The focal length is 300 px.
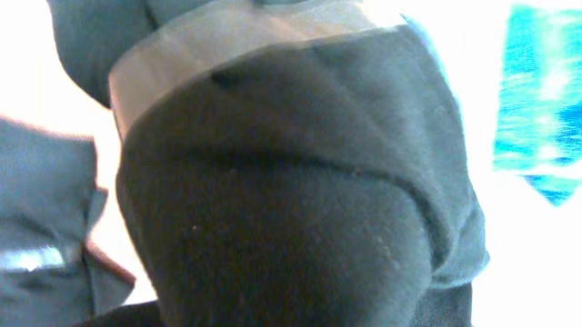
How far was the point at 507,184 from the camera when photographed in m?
0.320

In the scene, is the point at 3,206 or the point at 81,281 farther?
the point at 81,281

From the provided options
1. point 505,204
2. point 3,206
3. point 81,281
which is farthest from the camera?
point 505,204

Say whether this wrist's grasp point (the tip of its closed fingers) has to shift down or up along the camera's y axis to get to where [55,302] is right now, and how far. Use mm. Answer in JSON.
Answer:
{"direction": "down", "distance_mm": 64}

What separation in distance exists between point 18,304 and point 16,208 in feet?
0.212

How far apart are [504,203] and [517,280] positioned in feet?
0.304

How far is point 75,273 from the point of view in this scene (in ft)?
0.714

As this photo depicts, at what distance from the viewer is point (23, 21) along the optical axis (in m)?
0.219

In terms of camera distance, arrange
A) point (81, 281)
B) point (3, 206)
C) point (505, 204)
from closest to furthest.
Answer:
point (3, 206) < point (81, 281) < point (505, 204)

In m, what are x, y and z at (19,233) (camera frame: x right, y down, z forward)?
(-0.187, 0.047, 0.200)

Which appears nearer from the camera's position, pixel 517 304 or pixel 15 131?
pixel 15 131

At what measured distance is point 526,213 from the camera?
330mm

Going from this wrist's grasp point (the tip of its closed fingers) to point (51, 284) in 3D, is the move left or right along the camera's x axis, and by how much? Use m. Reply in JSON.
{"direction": "left", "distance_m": 0.169}

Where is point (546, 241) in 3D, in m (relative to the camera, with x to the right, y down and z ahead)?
(0.295, 0.089, 0.339)

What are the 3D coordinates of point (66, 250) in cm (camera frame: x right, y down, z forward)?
(-16.7, 6.3, 21.5)

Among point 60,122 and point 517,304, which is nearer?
point 60,122

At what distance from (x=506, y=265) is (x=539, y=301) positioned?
0.221 feet

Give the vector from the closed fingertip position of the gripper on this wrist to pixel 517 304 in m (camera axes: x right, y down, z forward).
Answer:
(0.260, 0.127, 0.241)

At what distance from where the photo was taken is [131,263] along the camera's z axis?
0.245 metres

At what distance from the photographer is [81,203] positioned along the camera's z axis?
22.6cm

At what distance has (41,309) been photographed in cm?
20.3

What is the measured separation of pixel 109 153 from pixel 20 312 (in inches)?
4.75

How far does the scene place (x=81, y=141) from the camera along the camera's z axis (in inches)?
9.01

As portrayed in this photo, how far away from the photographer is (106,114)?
235 millimetres

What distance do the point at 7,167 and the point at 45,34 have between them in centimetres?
10.3

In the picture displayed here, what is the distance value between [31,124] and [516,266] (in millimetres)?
489

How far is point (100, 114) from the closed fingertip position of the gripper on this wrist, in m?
0.219
